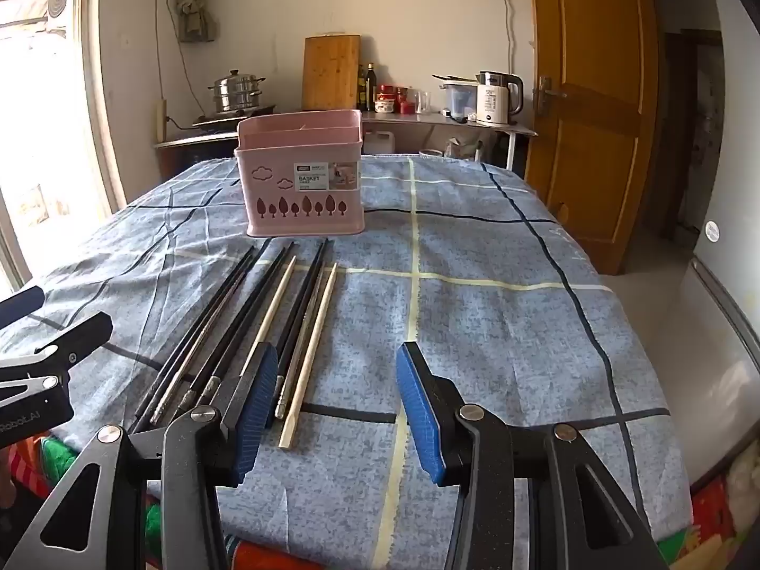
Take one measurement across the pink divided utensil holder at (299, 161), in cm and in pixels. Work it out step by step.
Actual size ≈ 13.8 cm
Edges: (240, 177), (359, 171)
Apparent size = √((359 - 240)² + (177 - 171)²) = 119 px
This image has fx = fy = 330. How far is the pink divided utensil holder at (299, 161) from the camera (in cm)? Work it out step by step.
Depth = focal length · actual size / apparent size = 330 · 13.8 / 119 = 38.3 cm
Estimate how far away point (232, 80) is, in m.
1.375
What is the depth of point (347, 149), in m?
0.340
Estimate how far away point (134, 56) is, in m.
1.140
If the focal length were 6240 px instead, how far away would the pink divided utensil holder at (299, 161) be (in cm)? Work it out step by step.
Depth = focal length · actual size / apparent size = 6240 · 13.8 / 119 = 723.6 cm
